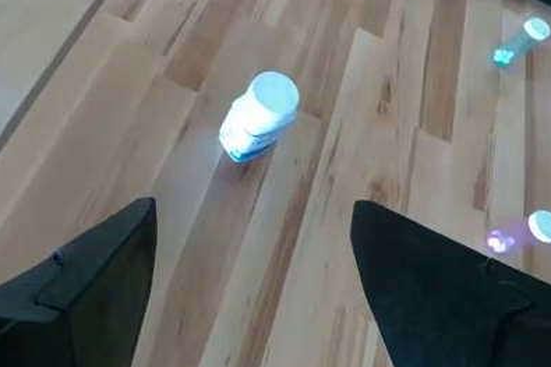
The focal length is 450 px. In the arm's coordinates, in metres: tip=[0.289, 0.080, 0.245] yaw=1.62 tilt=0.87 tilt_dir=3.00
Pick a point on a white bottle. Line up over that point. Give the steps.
White bottle: at (261, 116)
Where the gripper would land: (161, 334)
Gap right in the picture ≈ 0.059 m
Gap up in the picture ≈ 0.147 m
Picture right, in the arm's axes = (cos(yaw), sin(yaw)) = (cos(1.62), sin(1.62)) = (-0.049, 0.999)
Picture up, in the arm's axes = (-sin(yaw), cos(yaw)) = (-0.999, -0.049)
Move = gap right × picture right + gap up × picture up = 0.059 × (-0.049, 0.999) + 0.147 × (-0.999, -0.049) = (-0.150, 0.052) m
New position = tip + move = (0.289, 0.080) + (-0.150, 0.052) = (0.139, 0.132) m
Length of the move = √((-0.150)² + 0.052²) = 0.159 m
Lined up before the move (within 0.02 m)? 0.159 ≥ 0.02, so no
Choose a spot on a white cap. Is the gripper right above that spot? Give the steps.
White cap: at (546, 228)
Where the gripper would land: (161, 334)
Gap right in the picture ≈ 0.313 m
Gap up in the picture ≈ 0.082 m
Picture right, in the arm's axes = (cos(yaw), sin(yaw)) = (cos(1.62), sin(1.62)) = (-0.049, 0.999)
Picture up, in the arm's axes = (-sin(yaw), cos(yaw)) = (-0.999, -0.049)
Move = gap right × picture right + gap up × picture up = 0.313 × (-0.049, 0.999) + 0.082 × (-0.999, -0.049) = (-0.097, 0.309) m
New position = tip + move = (0.289, 0.080) + (-0.097, 0.309) = (0.192, 0.389) m
Length of the move = √((-0.097)² + 0.309²) = 0.324 m
Lined up (within 0.02 m)? 0.324 ≥ 0.02, so no
